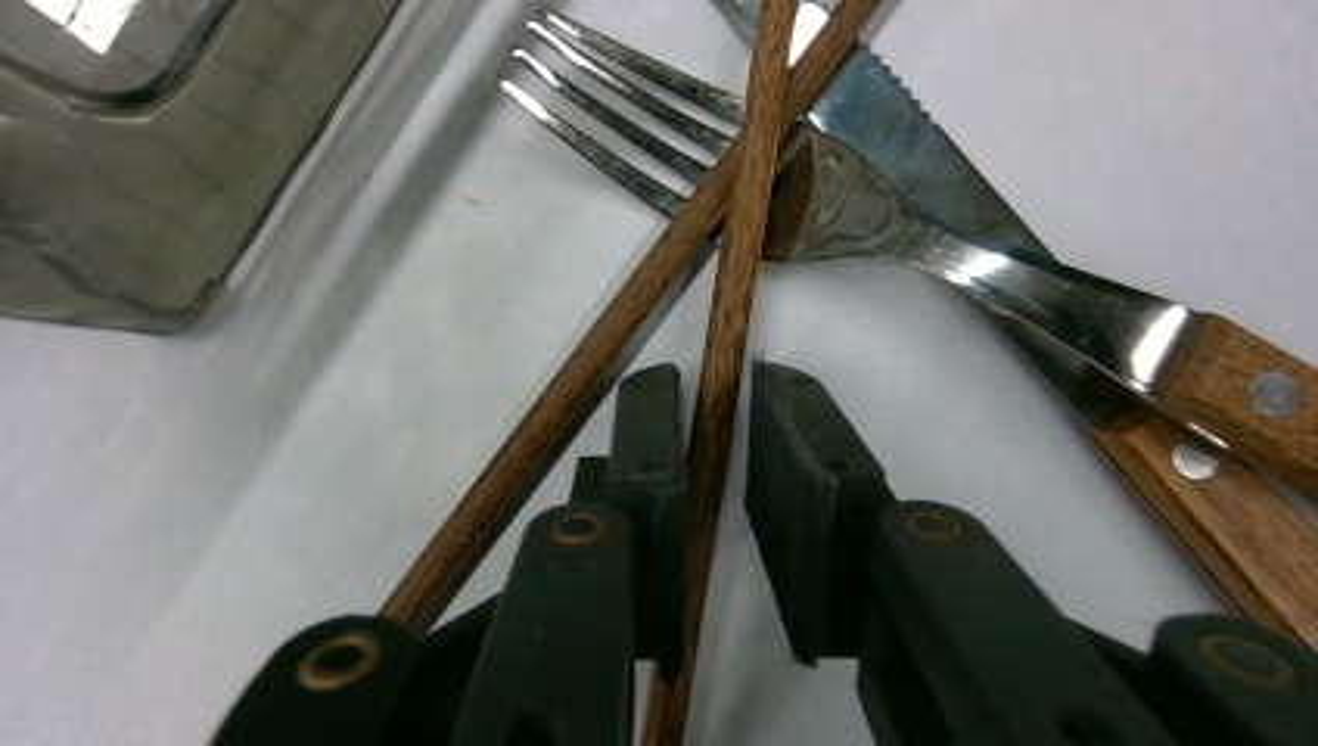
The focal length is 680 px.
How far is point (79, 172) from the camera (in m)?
0.086
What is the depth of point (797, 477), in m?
0.076
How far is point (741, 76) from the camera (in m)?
0.114
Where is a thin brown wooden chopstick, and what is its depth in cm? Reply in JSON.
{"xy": [424, 595], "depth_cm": 11.5}
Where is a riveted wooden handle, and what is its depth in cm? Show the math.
Location: (1238, 386)
Endpoints: (1231, 447), (1285, 353)
Size in the image = √((1285 - 1231)² + (447 - 353)²) = 108 px
True size ≈ 1.3 cm
Depth = focal length × true size / size in the image = 680 × 1.3 / 108 = 8.2 cm
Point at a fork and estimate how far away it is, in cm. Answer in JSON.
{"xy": [840, 216], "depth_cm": 10.9}
